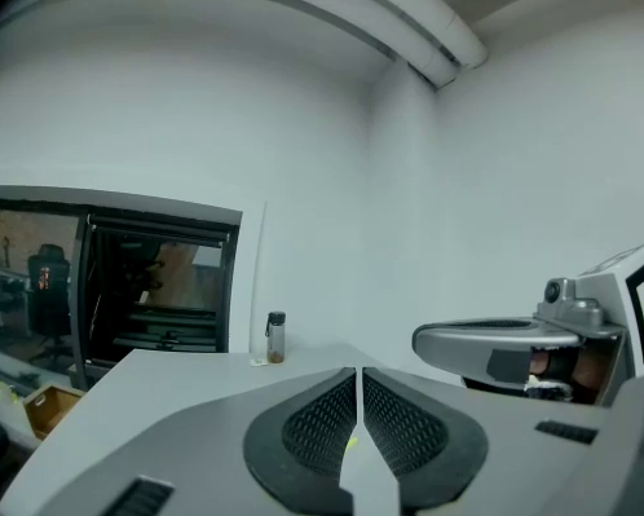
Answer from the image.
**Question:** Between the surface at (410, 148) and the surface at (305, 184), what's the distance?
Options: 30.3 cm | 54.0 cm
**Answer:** 54.0 cm

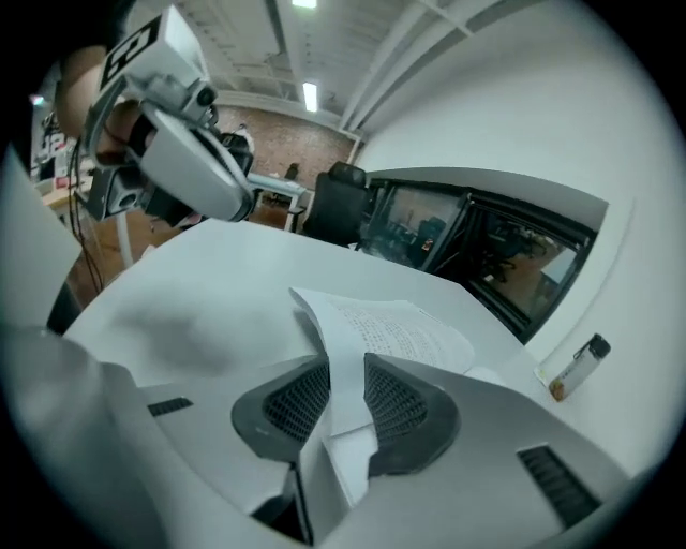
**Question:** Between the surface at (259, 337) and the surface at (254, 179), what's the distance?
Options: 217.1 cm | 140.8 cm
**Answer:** 217.1 cm

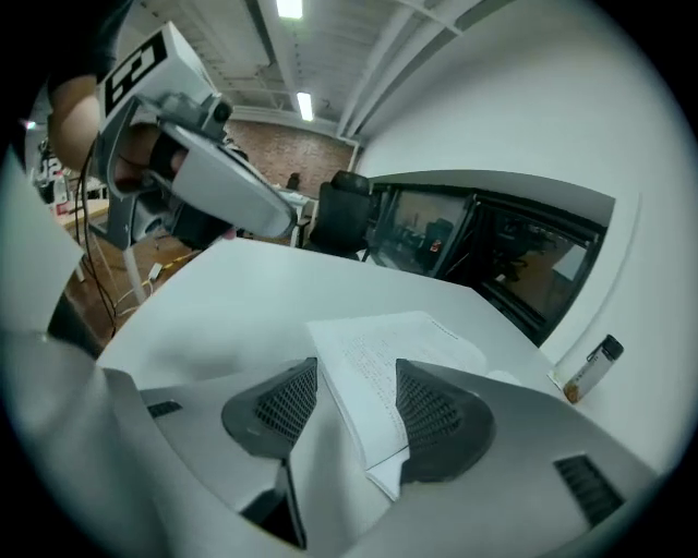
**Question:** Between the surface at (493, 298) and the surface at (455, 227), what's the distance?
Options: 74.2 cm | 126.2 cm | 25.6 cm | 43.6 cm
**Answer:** 74.2 cm

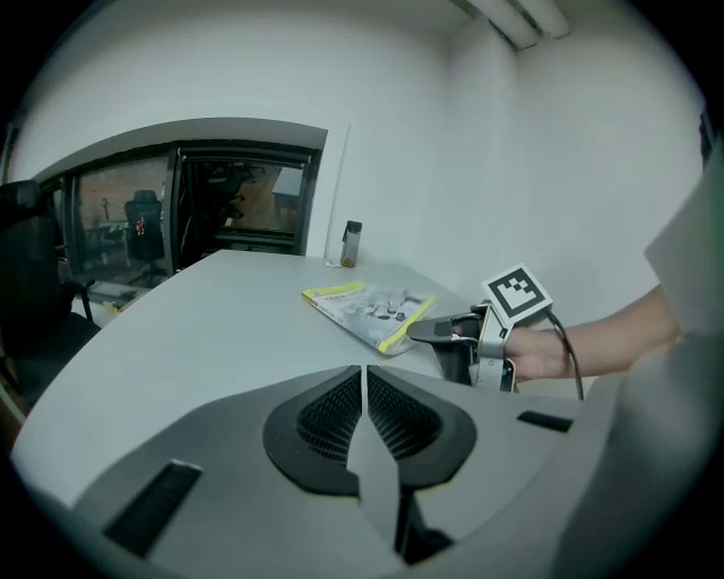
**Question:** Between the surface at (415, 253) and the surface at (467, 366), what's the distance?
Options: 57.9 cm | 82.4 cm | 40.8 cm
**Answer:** 82.4 cm

